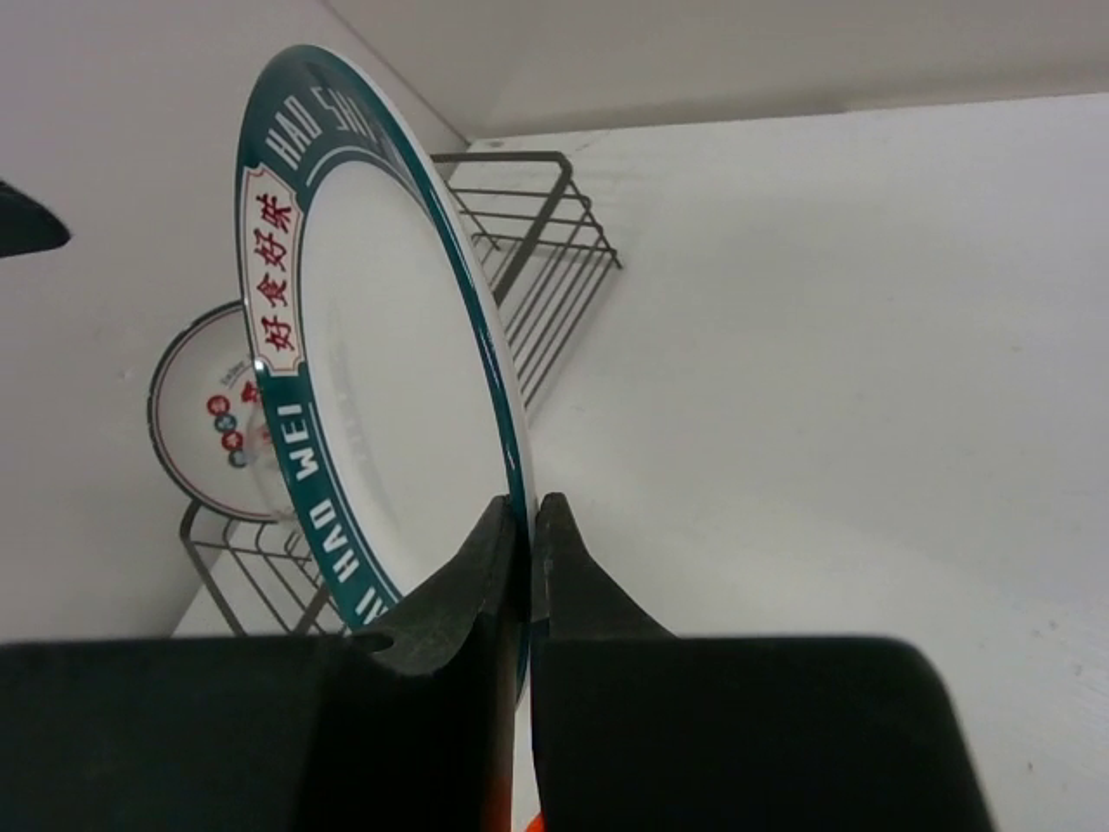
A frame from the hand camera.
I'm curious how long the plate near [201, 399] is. 16 centimetres
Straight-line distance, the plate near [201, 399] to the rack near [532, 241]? 31 centimetres
